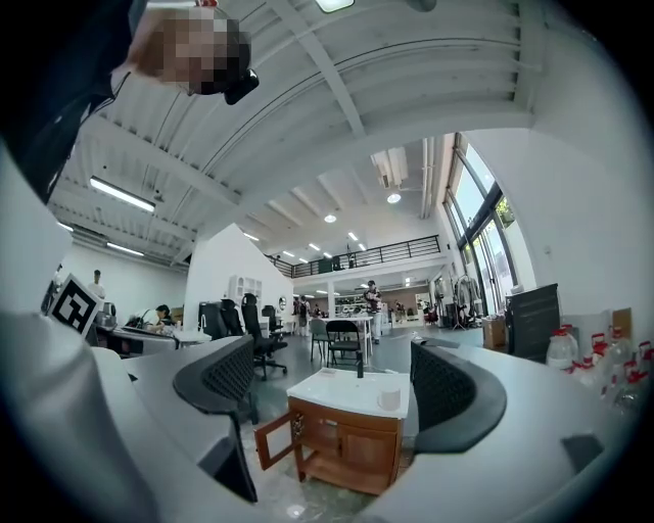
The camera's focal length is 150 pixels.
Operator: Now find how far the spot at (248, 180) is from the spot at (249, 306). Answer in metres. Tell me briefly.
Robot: Straight line: 1.66 m.
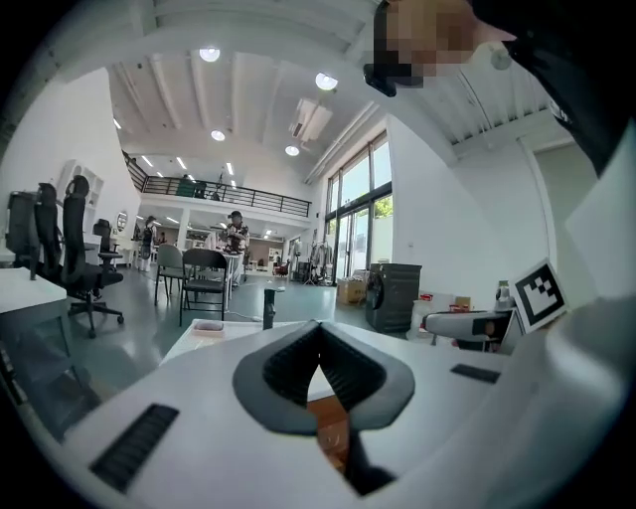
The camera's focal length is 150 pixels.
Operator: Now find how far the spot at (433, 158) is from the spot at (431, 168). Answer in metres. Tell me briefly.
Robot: Straight line: 0.18 m.
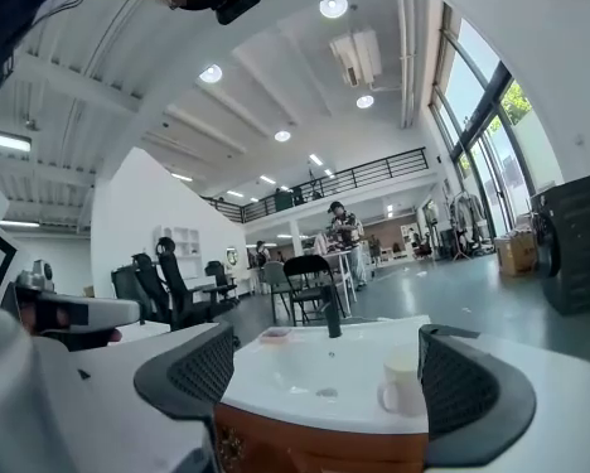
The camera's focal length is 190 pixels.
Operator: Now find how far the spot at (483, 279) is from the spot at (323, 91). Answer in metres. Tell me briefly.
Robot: Straight line: 6.10 m.
